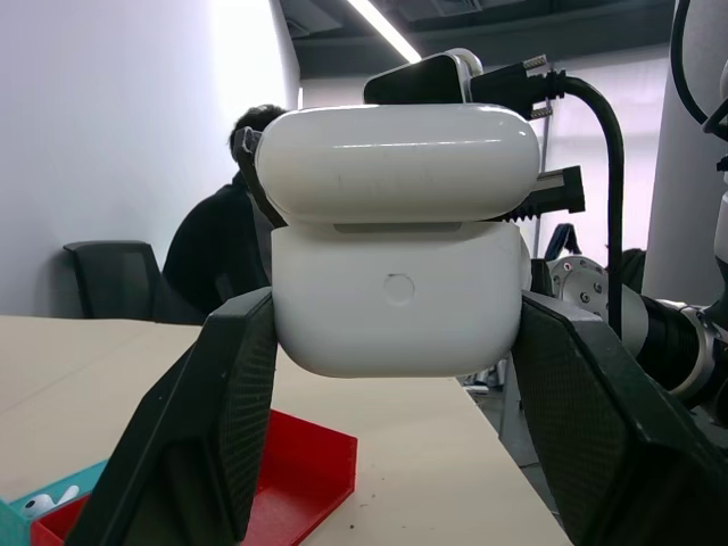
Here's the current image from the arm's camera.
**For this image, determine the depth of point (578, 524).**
68 mm

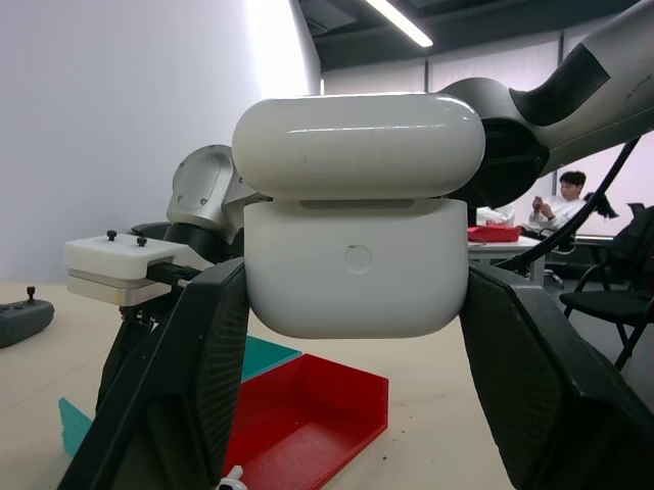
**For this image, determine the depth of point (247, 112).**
81 mm

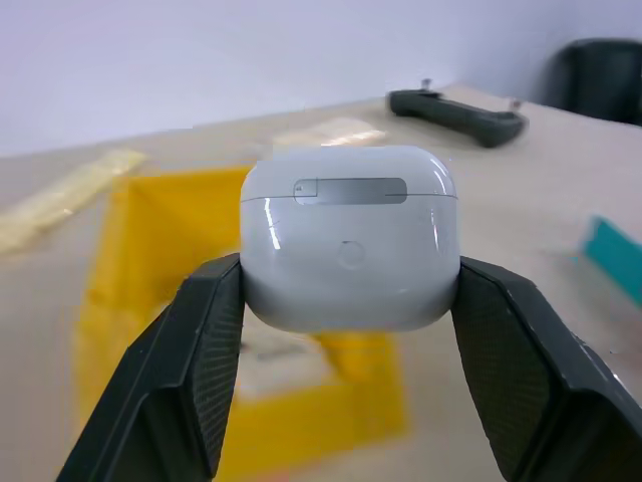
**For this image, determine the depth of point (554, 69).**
914 mm

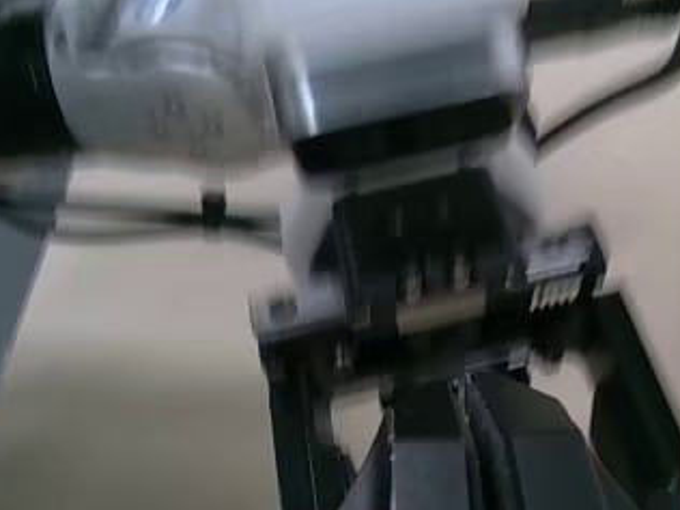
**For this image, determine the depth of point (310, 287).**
192 mm

